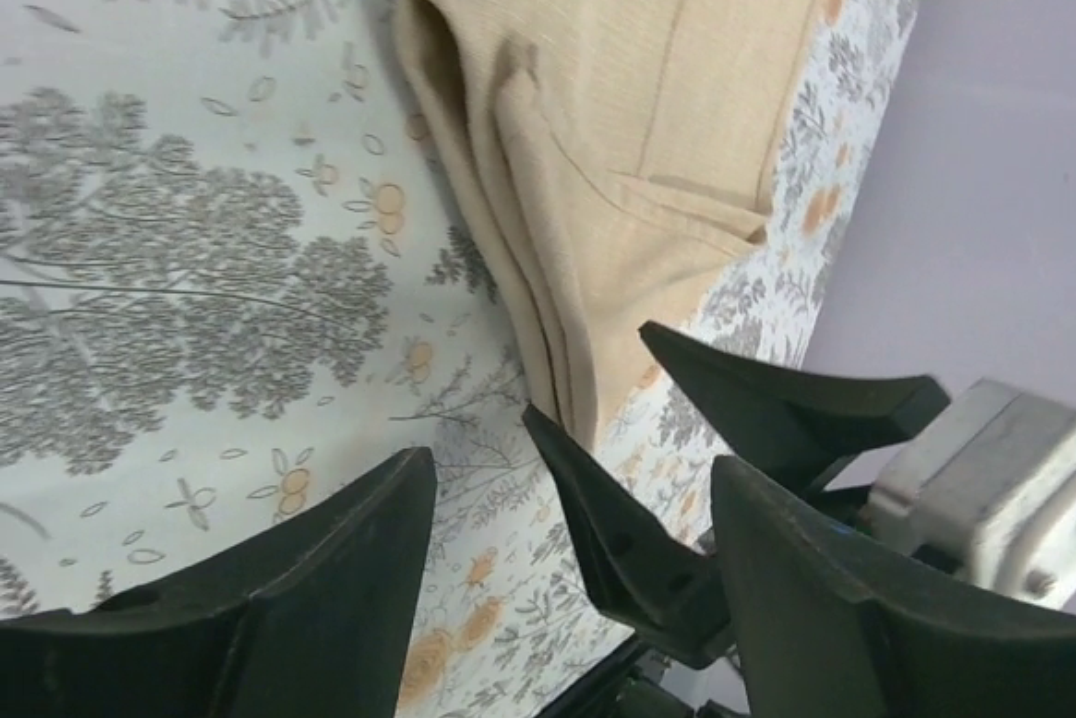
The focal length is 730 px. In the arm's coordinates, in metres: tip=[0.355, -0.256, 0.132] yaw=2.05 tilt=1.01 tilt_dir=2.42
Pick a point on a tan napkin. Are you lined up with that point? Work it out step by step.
Tan napkin: at (600, 74)
Where the gripper would land if lowered vertically: (246, 327)
Error right in the image ~ 0.166 m
Error up in the image ~ 0.043 m
Image right, in the arm's axes = (cos(yaw), sin(yaw)) = (cos(2.05), sin(2.05)) = (-0.461, 0.887)
Image up, in the arm's axes = (-sin(yaw), cos(yaw)) = (-0.887, -0.461)
Move = error right * image right + error up * image up = 0.166 * (-0.461, 0.887) + 0.043 * (-0.887, -0.461) = (-0.115, 0.127) m
Goal = tip + move = (0.355, -0.256) + (-0.115, 0.127) = (0.240, -0.129) m
Distance to move = sqrt((-0.115)**2 + 0.127**2) = 0.171 m
Lined up (within 0.02 m)? 0.171 >= 0.02, so no
